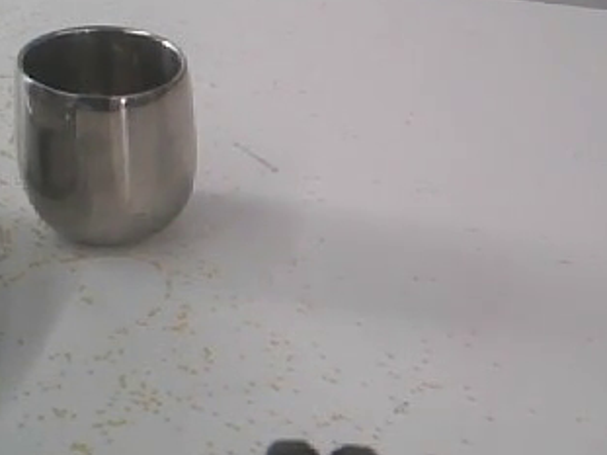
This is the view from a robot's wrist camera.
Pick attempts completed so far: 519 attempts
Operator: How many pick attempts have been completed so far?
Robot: 519 attempts
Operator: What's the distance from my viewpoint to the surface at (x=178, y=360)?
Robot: 36.0 centimeters
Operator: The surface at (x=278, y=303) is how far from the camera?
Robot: 39.2 centimeters
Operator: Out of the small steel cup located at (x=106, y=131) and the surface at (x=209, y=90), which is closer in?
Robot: the small steel cup located at (x=106, y=131)
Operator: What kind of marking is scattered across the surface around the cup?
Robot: Tiny scattered specks
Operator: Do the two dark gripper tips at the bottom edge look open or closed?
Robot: Nearly closed
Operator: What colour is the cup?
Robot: The cup is silver.
